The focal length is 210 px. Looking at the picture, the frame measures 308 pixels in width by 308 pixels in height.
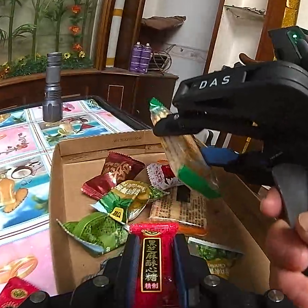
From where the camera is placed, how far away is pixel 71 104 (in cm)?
51.6

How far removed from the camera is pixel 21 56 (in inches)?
37.89

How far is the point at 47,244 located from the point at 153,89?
145.6 centimetres

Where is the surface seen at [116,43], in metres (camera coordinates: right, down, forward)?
(-0.281, -0.853, 1.420)

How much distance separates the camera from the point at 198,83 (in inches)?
4.74

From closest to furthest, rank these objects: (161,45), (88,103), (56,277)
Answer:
(56,277)
(88,103)
(161,45)

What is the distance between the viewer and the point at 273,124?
0.339ft

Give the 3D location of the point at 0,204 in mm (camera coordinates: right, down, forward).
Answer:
(-184, 52, 197)

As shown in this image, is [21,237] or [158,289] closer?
[158,289]

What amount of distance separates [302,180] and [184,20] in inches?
67.92

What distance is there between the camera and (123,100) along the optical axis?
4.689 feet

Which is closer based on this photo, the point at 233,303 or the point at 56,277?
the point at 233,303

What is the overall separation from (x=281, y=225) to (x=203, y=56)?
5.112ft

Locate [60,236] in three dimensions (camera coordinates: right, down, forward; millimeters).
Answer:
(-81, 69, 157)

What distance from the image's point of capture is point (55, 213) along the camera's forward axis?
0.170 meters

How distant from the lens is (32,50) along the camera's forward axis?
3.275 ft

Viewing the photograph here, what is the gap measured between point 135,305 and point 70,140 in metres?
0.236

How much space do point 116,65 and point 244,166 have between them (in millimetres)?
1538

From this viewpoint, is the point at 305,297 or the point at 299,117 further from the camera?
the point at 299,117

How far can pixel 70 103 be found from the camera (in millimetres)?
517

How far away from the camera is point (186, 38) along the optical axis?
1458 millimetres

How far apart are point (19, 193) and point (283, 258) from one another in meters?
0.271

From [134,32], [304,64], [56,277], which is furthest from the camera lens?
[134,32]
